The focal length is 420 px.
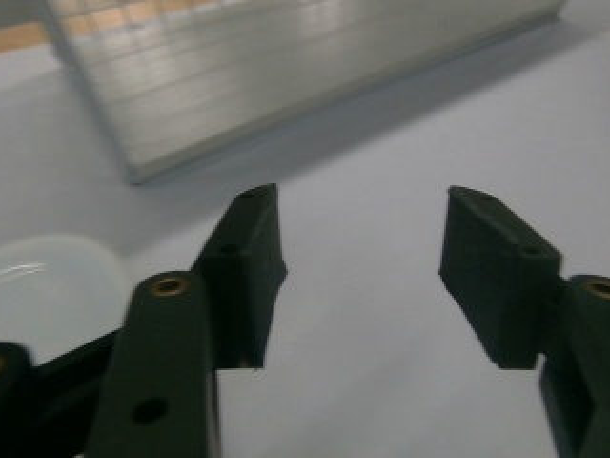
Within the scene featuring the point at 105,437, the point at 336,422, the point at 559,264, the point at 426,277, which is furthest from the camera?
the point at 426,277

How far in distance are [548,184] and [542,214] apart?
1.06 inches

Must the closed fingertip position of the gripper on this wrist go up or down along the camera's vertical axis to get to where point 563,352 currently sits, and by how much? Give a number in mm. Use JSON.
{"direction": "down", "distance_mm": 19}

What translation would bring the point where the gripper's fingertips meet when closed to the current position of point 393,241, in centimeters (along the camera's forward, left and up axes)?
(9.9, -2.7, -0.4)

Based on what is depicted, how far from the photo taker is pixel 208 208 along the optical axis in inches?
8.95

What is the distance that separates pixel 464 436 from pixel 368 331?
2.12 inches

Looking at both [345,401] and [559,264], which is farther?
[345,401]

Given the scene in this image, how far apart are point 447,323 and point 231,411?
0.10m

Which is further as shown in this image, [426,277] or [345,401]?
[426,277]

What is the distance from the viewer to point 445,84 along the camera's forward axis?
11.80 inches

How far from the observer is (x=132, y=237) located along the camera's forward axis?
0.22 meters

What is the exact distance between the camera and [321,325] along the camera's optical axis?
0.594 ft

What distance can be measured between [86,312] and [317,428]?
113mm

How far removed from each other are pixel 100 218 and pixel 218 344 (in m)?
0.17

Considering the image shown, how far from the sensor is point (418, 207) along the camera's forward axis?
22.5cm

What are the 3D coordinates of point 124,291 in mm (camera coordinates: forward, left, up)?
(196, 82, -28)

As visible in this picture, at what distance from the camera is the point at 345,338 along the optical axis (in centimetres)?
17.7

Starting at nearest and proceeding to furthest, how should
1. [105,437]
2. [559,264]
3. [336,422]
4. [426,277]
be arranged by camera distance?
[105,437] → [559,264] → [336,422] → [426,277]

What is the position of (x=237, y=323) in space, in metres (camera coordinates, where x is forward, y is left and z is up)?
(0.082, 0.013, -0.018)

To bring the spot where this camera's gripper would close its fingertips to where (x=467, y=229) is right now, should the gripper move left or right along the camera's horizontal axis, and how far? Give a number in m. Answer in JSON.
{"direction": "right", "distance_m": 0.020}

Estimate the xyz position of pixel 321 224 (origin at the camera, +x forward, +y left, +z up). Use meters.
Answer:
(0.218, -0.009, 0.002)

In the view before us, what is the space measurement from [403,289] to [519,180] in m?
0.11

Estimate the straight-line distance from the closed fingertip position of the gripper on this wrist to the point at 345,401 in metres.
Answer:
0.08

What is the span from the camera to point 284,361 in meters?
0.17

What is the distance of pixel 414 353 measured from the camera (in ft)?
0.56

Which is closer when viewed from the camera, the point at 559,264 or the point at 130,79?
the point at 559,264

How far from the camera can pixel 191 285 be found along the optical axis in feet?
0.25
